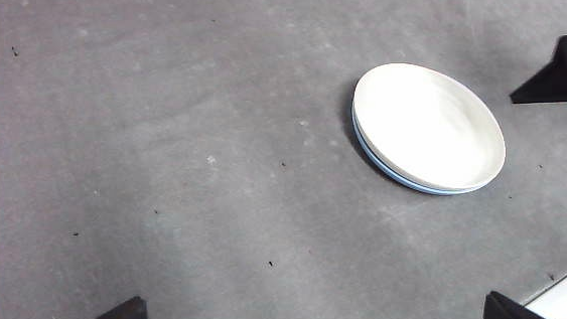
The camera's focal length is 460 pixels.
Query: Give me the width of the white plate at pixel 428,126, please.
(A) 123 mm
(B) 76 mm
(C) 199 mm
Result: (C)
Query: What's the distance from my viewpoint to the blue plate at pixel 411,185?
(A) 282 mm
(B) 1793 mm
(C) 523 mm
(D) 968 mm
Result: (C)
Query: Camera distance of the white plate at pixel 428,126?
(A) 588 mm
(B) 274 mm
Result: (A)
